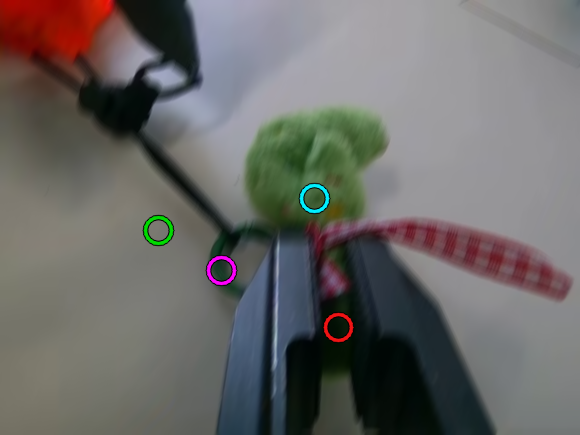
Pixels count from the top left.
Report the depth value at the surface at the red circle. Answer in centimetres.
approx. 7.5 centimeters
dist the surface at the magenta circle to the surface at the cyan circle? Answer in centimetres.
approx. 3.6 centimeters
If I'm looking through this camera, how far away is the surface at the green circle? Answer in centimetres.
approx. 11.8 centimeters
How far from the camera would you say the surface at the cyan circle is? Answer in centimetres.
approx. 9.9 centimeters
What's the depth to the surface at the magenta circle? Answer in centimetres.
approx. 10.8 centimeters
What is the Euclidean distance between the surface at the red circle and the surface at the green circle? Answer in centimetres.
approx. 7.1 centimeters
